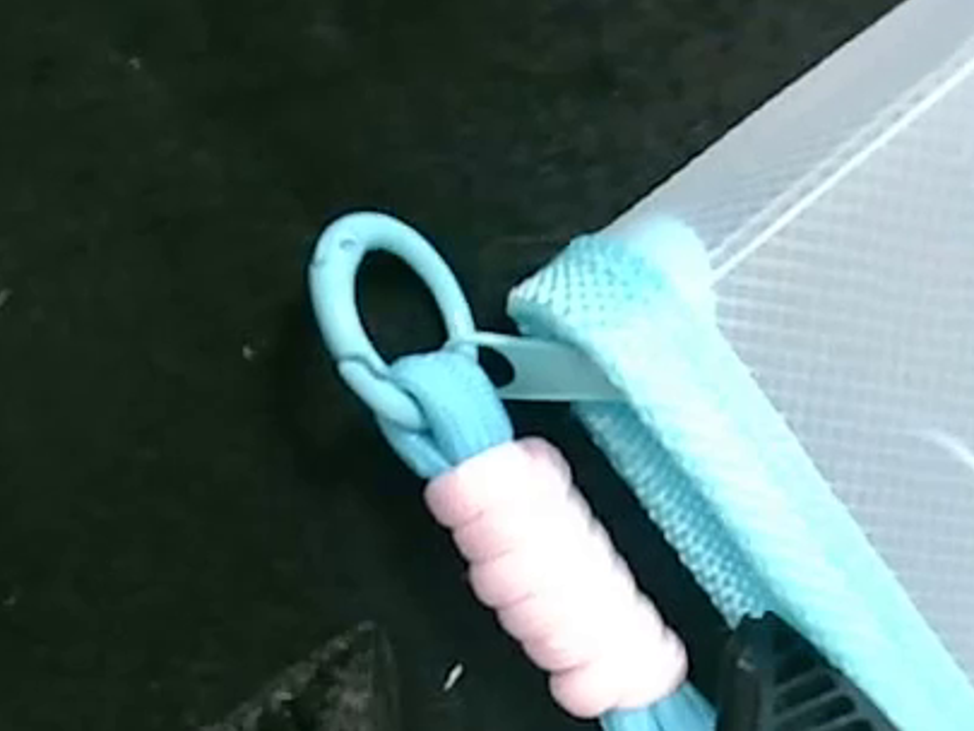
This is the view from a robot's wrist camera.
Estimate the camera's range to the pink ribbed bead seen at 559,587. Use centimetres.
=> ~12.5 centimetres
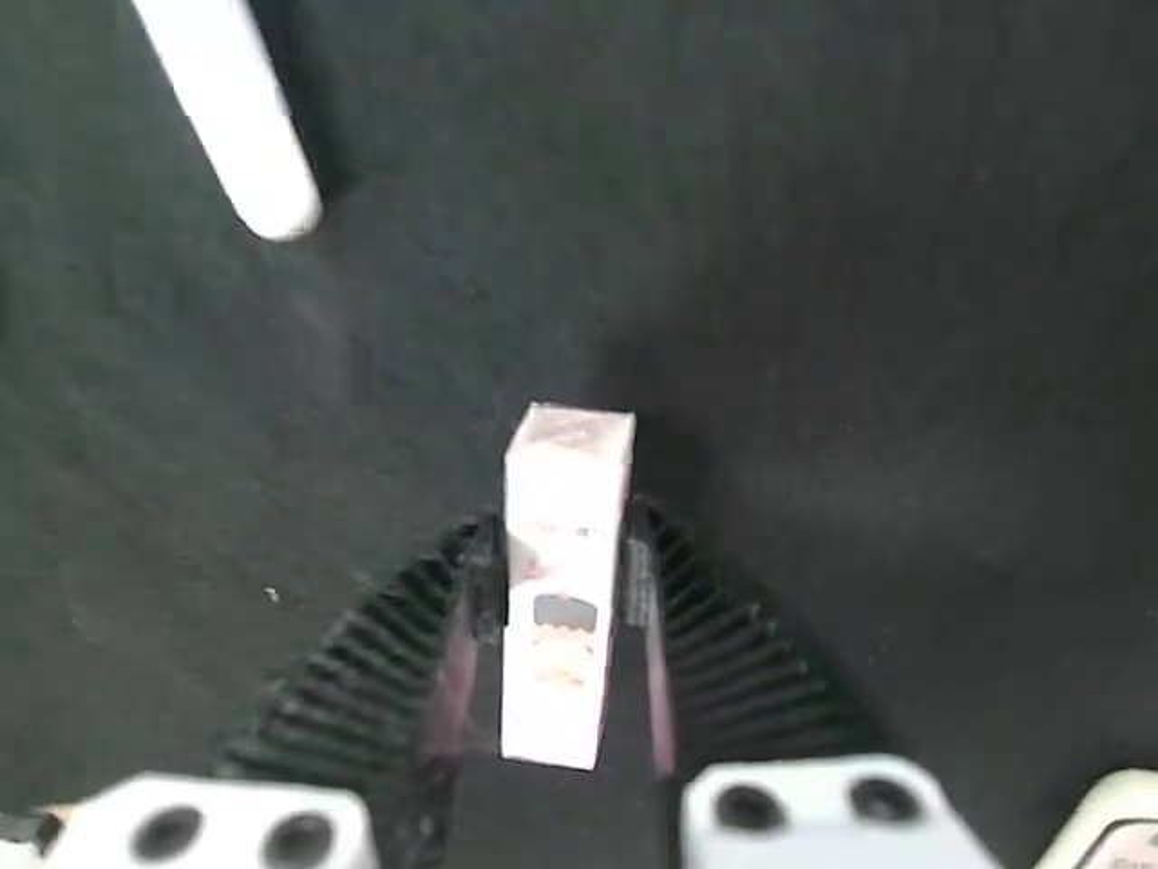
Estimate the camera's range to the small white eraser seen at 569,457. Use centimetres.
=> ~11.3 centimetres
